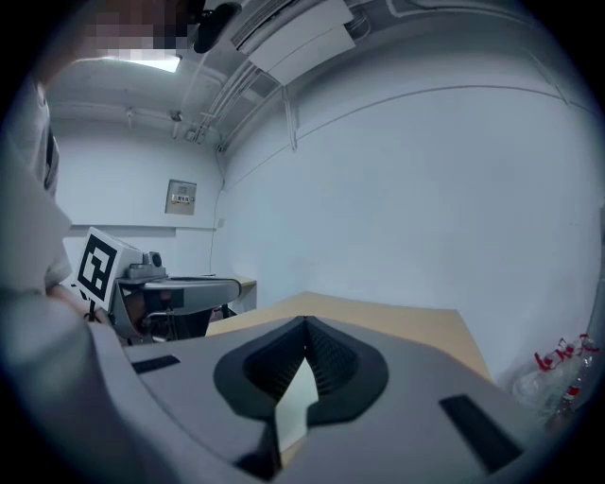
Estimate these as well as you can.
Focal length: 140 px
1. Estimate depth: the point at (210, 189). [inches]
Its depth is about 84.2 inches.
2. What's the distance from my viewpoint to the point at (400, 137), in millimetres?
The point at (400, 137) sits about 683 millimetres away.
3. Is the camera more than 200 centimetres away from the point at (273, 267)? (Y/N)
N.
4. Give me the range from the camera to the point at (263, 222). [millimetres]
Close to 1513 millimetres.
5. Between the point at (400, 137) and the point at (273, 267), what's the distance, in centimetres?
Straight line: 148.5 centimetres.
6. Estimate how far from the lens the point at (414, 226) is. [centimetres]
68.2 centimetres from the camera.
